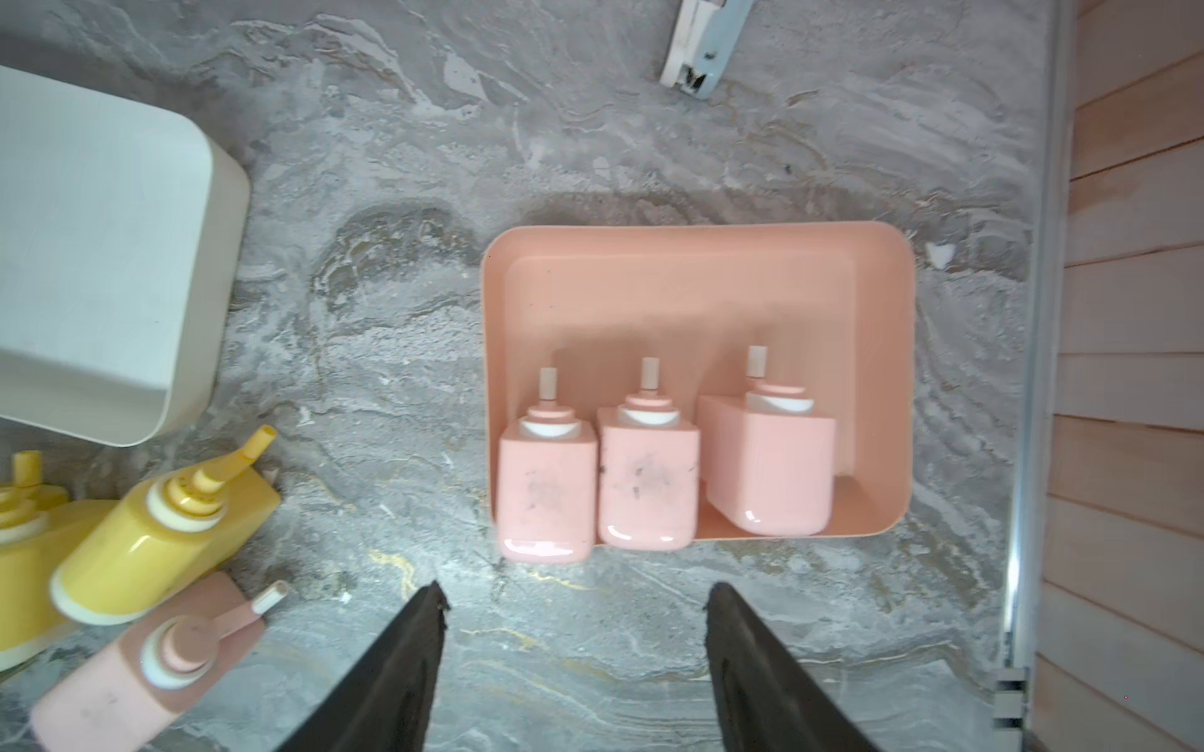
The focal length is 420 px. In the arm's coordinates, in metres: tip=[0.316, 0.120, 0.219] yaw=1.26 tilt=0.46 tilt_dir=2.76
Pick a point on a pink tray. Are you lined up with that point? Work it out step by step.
Pink tray: pixel (596, 299)
Spot straight below the gripper: (572, 472)
Offset right in the picture ≈ 0.017 m
Offset up in the picture ≈ 0.098 m
Picture right, in the arm's axes = (cos(yaw), sin(yaw)) = (cos(1.26), sin(1.26)) = (0.306, 0.952)
Picture up, in the arm's axes = (-sin(yaw), cos(yaw)) = (-0.952, 0.306)
Move = offset right × picture right + offset up × picture up = 0.017 × (0.306, 0.952) + 0.098 × (-0.952, 0.306) = (-0.088, 0.046) m
New position = tip + move = (0.316, 0.120) + (-0.088, 0.046) = (0.228, 0.166) m
Length of the move = √((-0.088)² + 0.046²) = 0.099 m
Lined up (within 0.02 m)? 0.099 ≥ 0.02, so no
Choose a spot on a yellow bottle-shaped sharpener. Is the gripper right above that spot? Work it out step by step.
Yellow bottle-shaped sharpener: pixel (185, 518)
Spot straight below the gripper: (572, 472)
Offset right in the picture ≈ -0.203 m
Offset up in the picture ≈ -0.023 m
Picture right, in the arm's axes = (cos(yaw), sin(yaw)) = (cos(1.26), sin(1.26)) = (0.306, 0.952)
Picture up, in the arm's axes = (-sin(yaw), cos(yaw)) = (-0.952, 0.306)
Move = offset right × picture right + offset up × picture up = -0.203 × (0.306, 0.952) + (-0.023) × (-0.952, 0.306) = (-0.040, -0.200) m
New position = tip + move = (0.316, 0.120) + (-0.040, -0.200) = (0.276, -0.080) m
Length of the move = √((-0.040)² + (-0.200)²) = 0.204 m
Lined up (within 0.02 m)? 0.204 ≥ 0.02, so no
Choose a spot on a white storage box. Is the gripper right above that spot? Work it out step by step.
White storage box: pixel (123, 194)
Spot straight below the gripper: (572, 472)
Offset right in the picture ≈ -0.300 m
Offset up in the picture ≈ 0.158 m
Picture right, in the arm's axes = (cos(yaw), sin(yaw)) = (cos(1.26), sin(1.26)) = (0.306, 0.952)
Picture up, in the arm's axes = (-sin(yaw), cos(yaw)) = (-0.952, 0.306)
Move = offset right × picture right + offset up × picture up = -0.300 × (0.306, 0.952) + 0.158 × (-0.952, 0.306) = (-0.242, -0.237) m
New position = tip + move = (0.316, 0.120) + (-0.242, -0.237) = (0.074, -0.117) m
Length of the move = √((-0.242)² + (-0.237)²) = 0.339 m
Lined up (within 0.02 m)? 0.339 ≥ 0.02, so no
